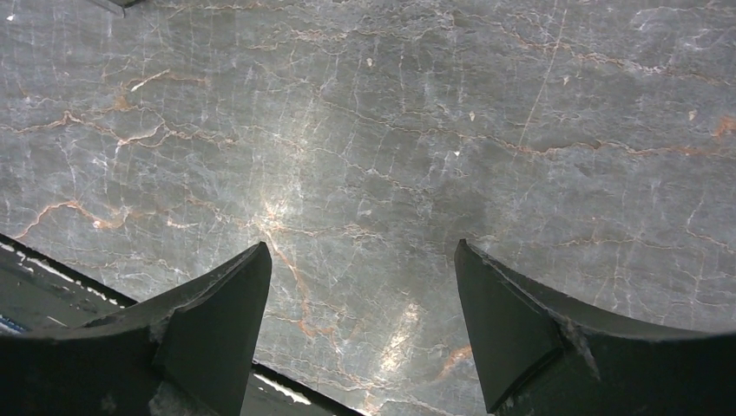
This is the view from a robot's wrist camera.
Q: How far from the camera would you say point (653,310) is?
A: 22.9 centimeters.
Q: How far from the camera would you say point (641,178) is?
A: 22.1 centimeters.
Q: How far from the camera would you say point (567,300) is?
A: 8.9 centimeters.
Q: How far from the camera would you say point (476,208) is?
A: 23.8 centimeters.
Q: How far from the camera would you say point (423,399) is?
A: 25.7 centimeters.
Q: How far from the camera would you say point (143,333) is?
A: 6.5 centimeters.
